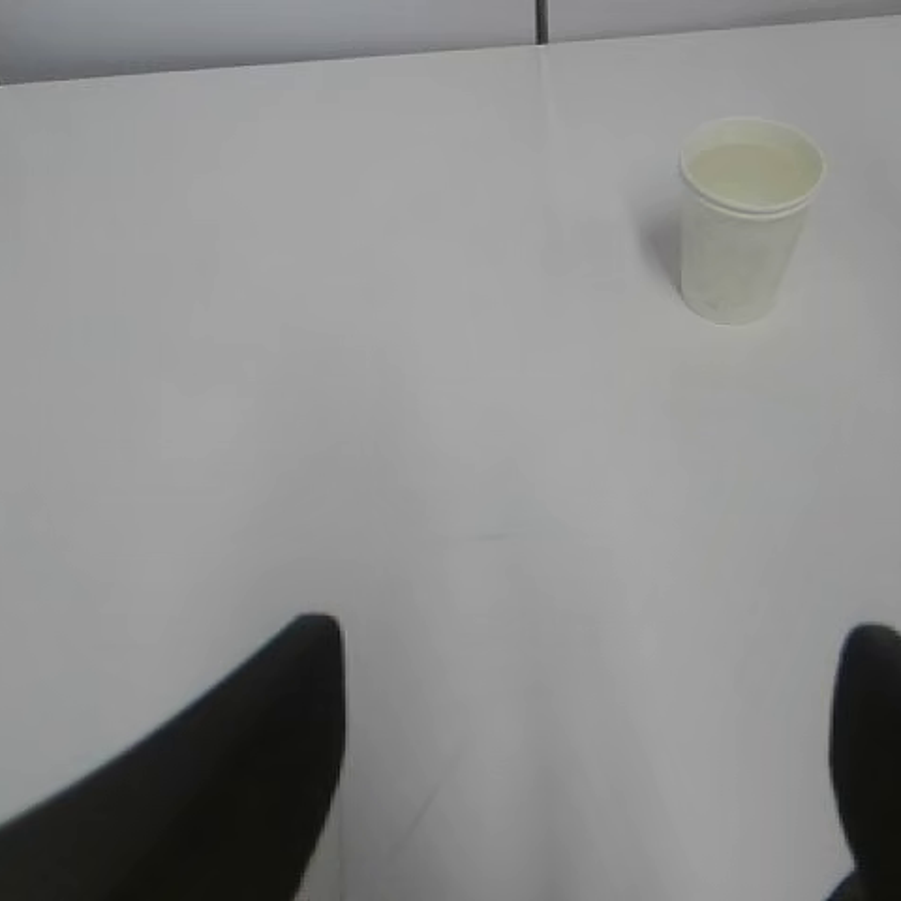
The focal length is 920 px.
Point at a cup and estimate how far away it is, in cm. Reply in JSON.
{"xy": [753, 173], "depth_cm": 46.4}
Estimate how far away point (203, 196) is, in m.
0.56
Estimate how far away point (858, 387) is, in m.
0.46
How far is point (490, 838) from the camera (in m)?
0.33
